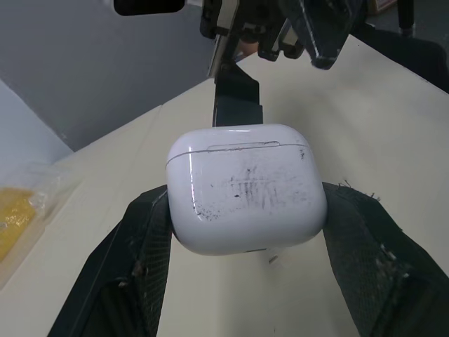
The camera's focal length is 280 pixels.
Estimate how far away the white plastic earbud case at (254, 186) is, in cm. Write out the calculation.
Physical span ≈ 4.9 cm
Edges: (169, 197), (320, 178)
Span in the image = √((320 − 169)² + (197 − 178)²) = 152 px
Distance from the camera = focal length × physical span ÷ span in the image = 280 × 4.9 ÷ 152 = 9.0 cm
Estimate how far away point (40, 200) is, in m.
0.522
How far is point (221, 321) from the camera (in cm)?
17.0
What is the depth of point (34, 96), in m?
0.820
